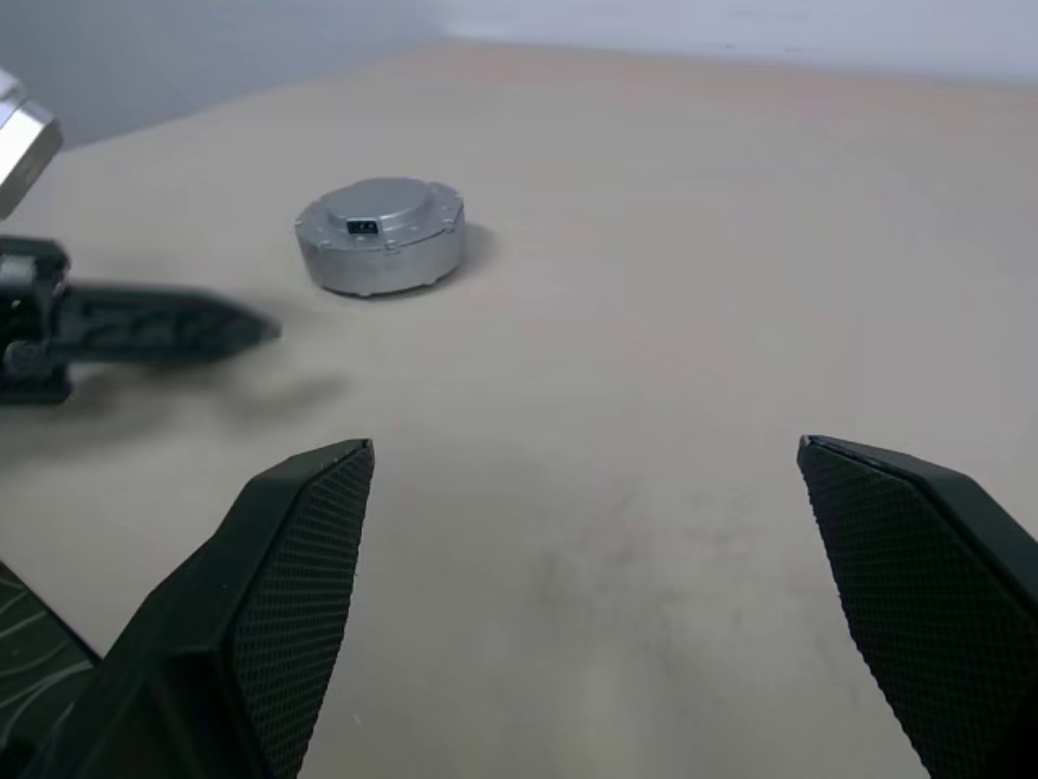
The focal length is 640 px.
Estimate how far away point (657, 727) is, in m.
0.159
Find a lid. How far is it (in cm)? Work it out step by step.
Location: (381, 236)
Edge pixels: (301, 248), (464, 223)
Span in the image = sqrt((464 - 301)^2 + (248 - 223)^2) = 165 px
True span: about 8.4 cm
Depth = focal length * true span / span in the image = 640 * 8.4 / 165 = 32.6 cm
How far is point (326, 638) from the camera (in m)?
0.080
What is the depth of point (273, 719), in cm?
6.4
